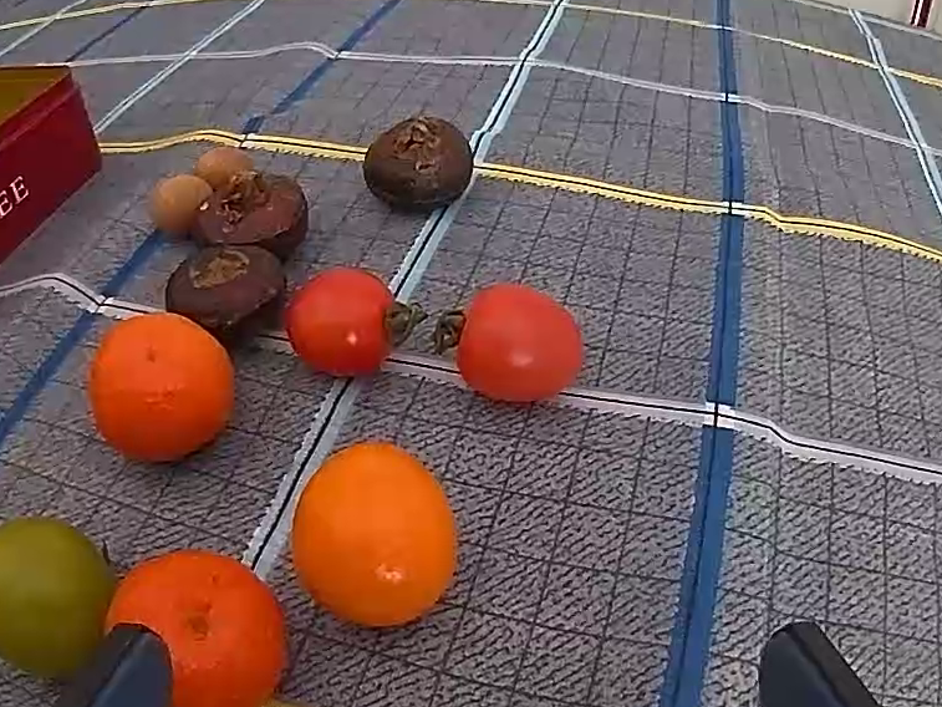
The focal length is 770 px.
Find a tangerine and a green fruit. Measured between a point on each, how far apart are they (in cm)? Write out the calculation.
Tangerine: at (371, 528), depth ~ 15.5 cm
Green fruit: at (39, 579), depth ~ 14.5 cm
Offset across the image ~ 7.5 cm
Depth offset = 15.5 - 14.5 = 1.0 cm
Total distance = sqrt(offset across the image**2 + depth offset**2) = sqrt(7.5**2 + 1.0**2) = 7.6 cm
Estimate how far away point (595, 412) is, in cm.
21.2
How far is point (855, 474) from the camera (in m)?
0.195
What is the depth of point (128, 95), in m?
0.373
